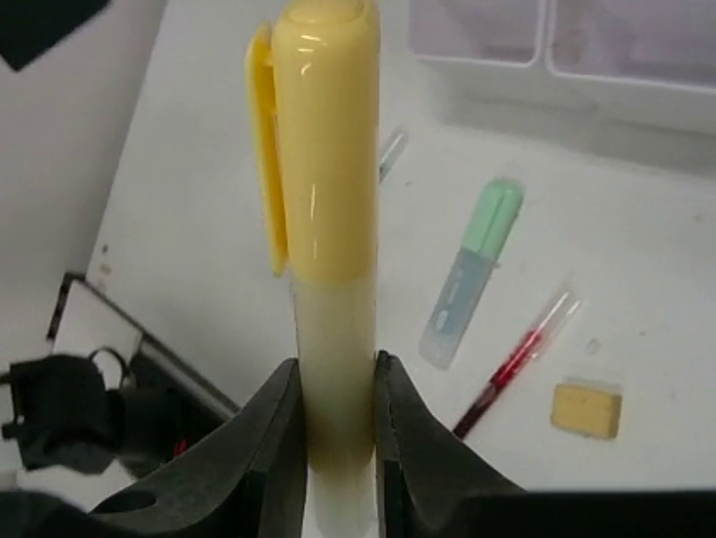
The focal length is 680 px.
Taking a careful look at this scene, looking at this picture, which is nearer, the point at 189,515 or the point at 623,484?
the point at 189,515

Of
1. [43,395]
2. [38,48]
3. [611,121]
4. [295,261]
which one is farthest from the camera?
[43,395]

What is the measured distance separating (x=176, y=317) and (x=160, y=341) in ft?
0.112

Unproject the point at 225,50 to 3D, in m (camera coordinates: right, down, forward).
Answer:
(-0.132, -0.217, 0.671)

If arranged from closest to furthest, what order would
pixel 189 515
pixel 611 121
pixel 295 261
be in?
pixel 189 515, pixel 295 261, pixel 611 121

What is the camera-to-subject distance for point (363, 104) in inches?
3.66

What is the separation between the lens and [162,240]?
0.695 m

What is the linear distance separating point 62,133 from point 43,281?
7.12 inches

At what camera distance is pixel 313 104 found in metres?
0.091

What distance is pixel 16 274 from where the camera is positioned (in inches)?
31.44

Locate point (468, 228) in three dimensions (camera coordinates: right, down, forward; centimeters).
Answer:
(6.7, -2.4, 41.1)

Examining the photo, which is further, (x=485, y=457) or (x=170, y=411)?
(x=170, y=411)

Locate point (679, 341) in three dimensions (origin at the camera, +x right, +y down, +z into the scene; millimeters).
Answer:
(157, 35, 324)

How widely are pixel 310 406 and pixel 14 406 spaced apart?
0.454 metres

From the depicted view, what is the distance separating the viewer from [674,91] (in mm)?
278

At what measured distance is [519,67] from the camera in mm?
334

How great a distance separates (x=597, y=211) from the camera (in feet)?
1.202

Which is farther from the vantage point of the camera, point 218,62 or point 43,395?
point 218,62

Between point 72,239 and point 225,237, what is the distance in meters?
0.313

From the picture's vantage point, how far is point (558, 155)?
388 millimetres

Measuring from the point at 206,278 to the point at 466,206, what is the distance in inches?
11.51

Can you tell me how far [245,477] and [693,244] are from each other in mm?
307

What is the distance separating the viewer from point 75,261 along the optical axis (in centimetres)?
83.7
